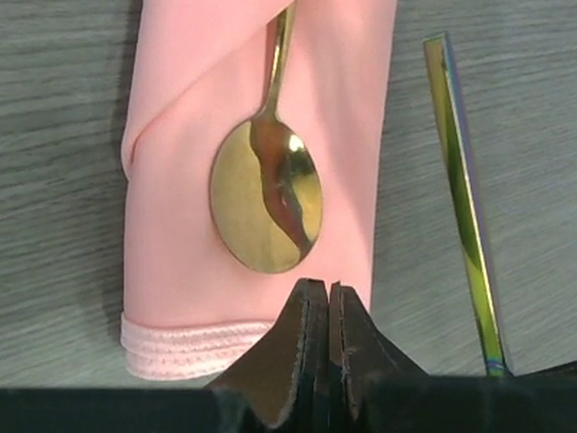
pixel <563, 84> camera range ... 26cm.
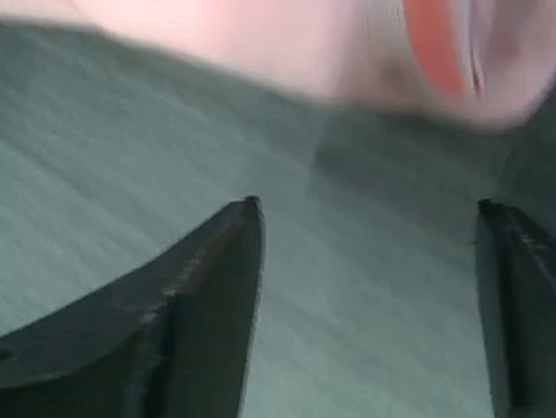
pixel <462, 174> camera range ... 15cm.
